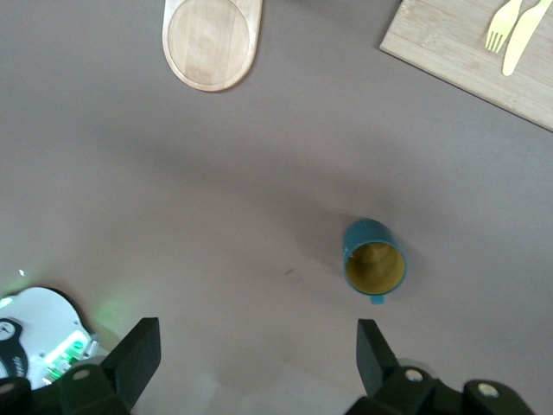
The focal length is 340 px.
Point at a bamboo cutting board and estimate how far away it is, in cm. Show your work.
Pixel: (210, 35)
Opposite edges: (163, 45), (256, 45)
Apparent span = 256 - 163 = 93 px
True span ~ 13.7 cm
Depth = focal length * true span / apparent span = 340 * 13.7 / 93 = 50.1 cm
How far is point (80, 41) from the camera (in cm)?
51.1
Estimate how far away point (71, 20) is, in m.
0.50
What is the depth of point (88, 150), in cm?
55.8
